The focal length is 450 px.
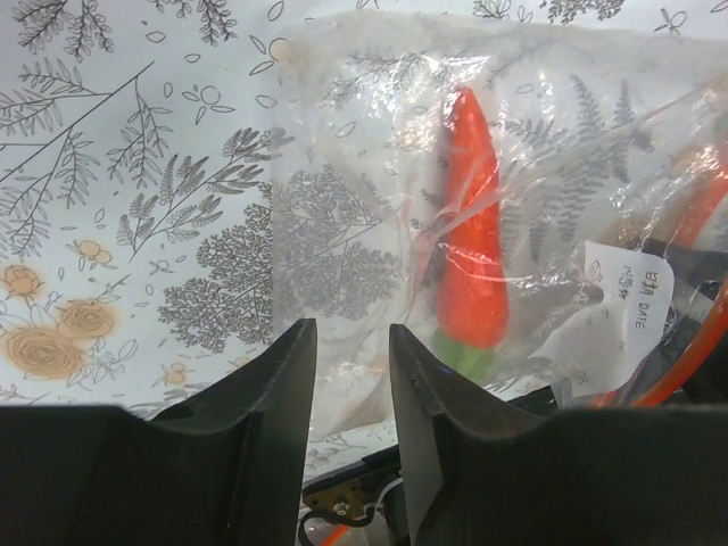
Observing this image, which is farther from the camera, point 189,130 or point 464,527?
point 189,130

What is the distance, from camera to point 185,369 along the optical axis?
0.294 m

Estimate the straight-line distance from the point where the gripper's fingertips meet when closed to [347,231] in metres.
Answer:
0.106

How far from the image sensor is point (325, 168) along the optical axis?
0.222 meters

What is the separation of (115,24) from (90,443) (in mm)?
196

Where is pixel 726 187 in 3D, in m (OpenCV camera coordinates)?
(0.220, -0.053, 0.261)

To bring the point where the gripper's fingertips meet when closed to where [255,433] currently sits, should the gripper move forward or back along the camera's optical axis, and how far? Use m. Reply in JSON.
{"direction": "back", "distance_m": 0.092}

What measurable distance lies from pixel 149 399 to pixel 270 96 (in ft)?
0.734

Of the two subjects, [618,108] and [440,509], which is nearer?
[440,509]

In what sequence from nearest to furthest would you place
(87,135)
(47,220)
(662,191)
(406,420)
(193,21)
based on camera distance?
(406,420) < (193,21) < (87,135) < (47,220) < (662,191)

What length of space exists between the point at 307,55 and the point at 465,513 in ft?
0.610

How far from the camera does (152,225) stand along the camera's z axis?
22.9 cm

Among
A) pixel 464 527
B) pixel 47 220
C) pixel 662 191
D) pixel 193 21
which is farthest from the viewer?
pixel 662 191

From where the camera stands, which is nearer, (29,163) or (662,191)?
(29,163)

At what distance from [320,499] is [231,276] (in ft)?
0.866

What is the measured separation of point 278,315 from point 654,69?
9.34 inches

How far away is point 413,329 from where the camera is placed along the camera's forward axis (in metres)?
0.298

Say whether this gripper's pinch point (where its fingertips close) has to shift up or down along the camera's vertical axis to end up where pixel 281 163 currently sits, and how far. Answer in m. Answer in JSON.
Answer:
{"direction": "up", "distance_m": 0.074}

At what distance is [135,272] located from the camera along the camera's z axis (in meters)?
0.244

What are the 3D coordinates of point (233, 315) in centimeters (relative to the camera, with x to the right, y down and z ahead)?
(-7.4, 2.3, 27.1)

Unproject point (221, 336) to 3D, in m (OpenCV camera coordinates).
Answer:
(-0.084, 0.037, 0.280)

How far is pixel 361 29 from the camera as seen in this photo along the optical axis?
187 mm

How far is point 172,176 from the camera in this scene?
0.215m

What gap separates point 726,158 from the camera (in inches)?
9.79

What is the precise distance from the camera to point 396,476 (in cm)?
11.4

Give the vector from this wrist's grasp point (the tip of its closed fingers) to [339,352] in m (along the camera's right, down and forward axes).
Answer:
(-0.009, 0.032, 0.153)

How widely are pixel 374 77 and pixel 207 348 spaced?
19.0 cm
